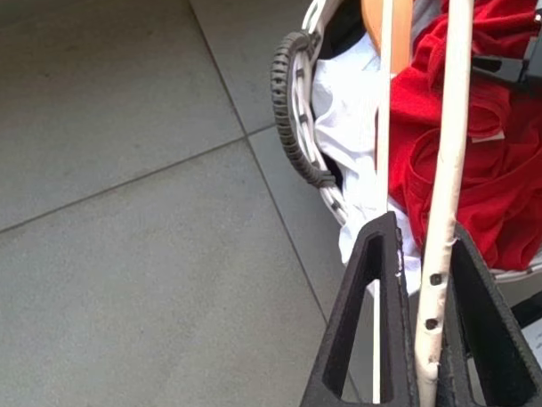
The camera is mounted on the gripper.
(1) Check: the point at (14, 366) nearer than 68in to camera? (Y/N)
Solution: Y.
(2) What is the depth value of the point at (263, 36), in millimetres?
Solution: Close to 858mm.
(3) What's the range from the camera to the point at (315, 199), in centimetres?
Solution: 84.6cm from the camera.
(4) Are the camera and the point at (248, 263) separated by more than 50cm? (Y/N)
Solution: Y.
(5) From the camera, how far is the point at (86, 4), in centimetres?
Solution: Estimated at 84.1cm.
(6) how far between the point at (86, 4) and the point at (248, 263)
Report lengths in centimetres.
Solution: I get 40.4cm.
